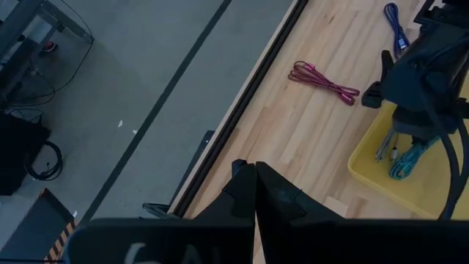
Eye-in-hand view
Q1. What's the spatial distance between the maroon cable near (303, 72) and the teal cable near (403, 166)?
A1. Around 29.0 cm, point to point.

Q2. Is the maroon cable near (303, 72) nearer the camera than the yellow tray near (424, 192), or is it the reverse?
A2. Looks like the yellow tray.

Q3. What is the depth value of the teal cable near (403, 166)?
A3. The depth is 43.4 cm.

